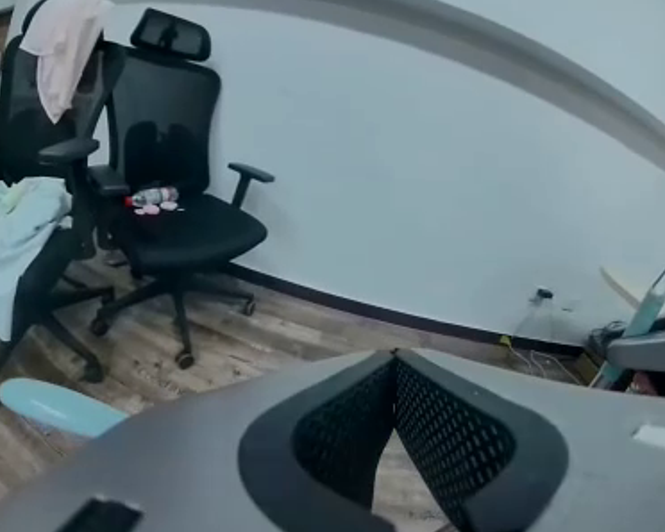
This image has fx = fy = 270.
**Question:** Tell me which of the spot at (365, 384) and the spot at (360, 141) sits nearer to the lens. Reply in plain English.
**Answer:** The spot at (365, 384).

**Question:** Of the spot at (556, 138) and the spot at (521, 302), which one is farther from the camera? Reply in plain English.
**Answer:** The spot at (521, 302) is deeper.

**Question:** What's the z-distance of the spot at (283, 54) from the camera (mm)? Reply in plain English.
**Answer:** 981 mm from the camera.

